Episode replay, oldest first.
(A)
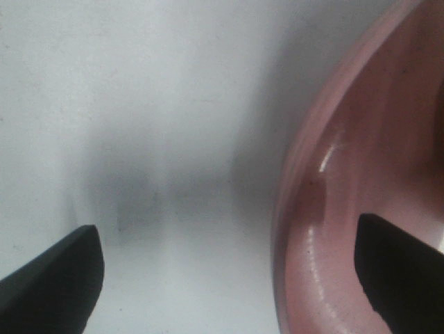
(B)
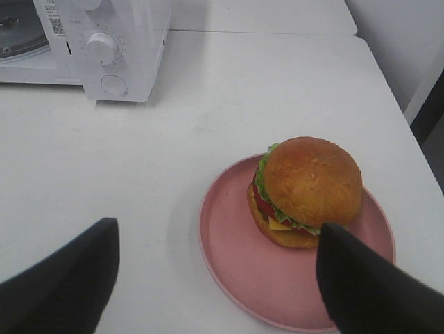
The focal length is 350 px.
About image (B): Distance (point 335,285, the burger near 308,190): 209 mm.
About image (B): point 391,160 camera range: 458 mm.
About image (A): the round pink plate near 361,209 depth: 133 mm.
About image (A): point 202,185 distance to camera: 124 mm.
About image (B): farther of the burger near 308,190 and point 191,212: Point 191,212.
